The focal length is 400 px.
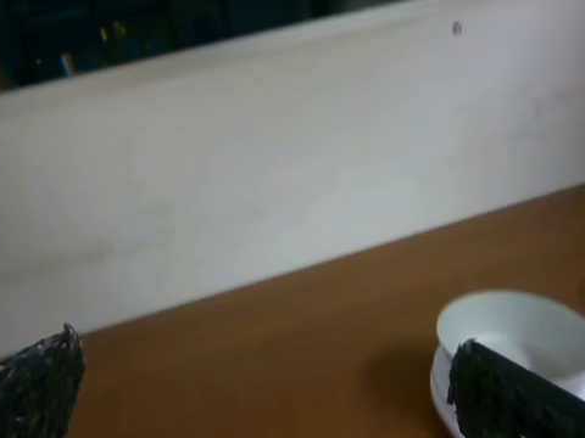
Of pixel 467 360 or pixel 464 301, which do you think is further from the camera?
pixel 464 301

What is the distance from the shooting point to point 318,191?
66.8cm

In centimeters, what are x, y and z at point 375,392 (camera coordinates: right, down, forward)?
(8.8, 18.4, 42.1)

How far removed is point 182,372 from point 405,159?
0.487 m

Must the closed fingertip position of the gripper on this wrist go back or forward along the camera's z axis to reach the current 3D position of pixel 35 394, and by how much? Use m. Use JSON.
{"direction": "back", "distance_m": 0.021}

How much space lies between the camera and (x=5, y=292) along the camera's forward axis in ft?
1.939

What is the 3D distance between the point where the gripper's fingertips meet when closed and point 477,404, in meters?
0.048

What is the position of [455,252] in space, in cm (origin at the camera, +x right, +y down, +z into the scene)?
(26.3, 5.4, 65.3)

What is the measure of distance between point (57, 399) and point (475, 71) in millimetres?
744

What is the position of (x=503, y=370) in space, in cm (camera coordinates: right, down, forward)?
(4.3, 3.1, 8.1)

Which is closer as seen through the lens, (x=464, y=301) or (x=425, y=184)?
(x=464, y=301)

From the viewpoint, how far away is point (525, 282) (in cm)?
54.4

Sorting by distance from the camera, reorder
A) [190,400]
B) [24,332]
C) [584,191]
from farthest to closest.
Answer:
[584,191] > [24,332] > [190,400]

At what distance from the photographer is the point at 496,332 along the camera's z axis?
1.311 ft

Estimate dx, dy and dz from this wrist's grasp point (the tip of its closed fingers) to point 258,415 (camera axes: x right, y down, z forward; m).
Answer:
(-0.031, 0.176, 0.324)

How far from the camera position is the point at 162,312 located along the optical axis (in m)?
0.655

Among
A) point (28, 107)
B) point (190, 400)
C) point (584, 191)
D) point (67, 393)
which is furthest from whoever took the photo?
point (584, 191)

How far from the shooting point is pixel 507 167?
743 millimetres

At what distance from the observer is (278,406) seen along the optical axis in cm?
42.5

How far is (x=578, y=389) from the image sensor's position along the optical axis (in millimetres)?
305

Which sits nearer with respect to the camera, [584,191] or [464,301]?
[464,301]

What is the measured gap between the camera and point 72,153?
0.557m

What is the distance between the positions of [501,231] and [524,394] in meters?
0.687

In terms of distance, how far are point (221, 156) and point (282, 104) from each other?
12.4 centimetres

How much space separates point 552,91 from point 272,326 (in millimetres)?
637

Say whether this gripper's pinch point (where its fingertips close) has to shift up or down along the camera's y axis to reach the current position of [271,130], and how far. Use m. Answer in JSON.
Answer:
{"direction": "up", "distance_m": 0.172}

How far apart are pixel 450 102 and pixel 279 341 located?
0.480 m
